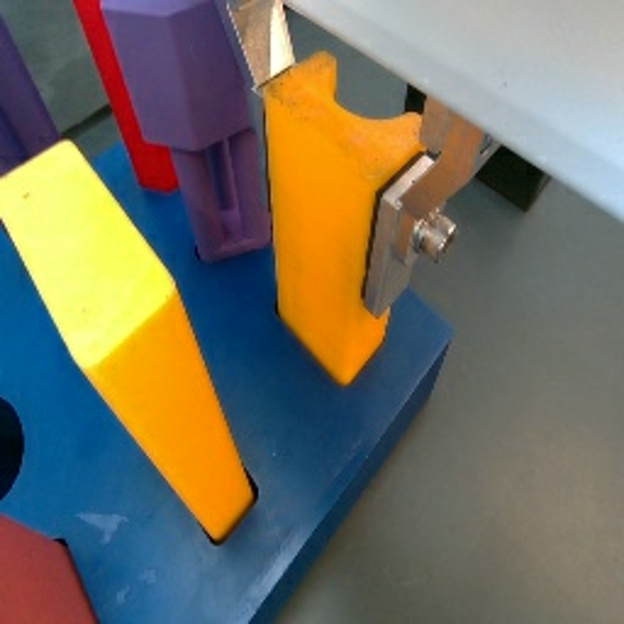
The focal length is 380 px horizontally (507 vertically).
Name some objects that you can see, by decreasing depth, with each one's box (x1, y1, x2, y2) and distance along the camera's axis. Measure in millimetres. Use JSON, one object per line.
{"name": "red plastic block", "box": [73, 0, 178, 193], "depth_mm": 226}
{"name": "blue board with holes", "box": [0, 146, 451, 624], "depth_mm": 163}
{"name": "purple plastic block", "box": [102, 0, 271, 261], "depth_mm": 142}
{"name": "yellow plastic block", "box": [263, 54, 422, 385], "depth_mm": 113}
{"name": "yellow plastic block", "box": [0, 141, 254, 541], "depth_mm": 70}

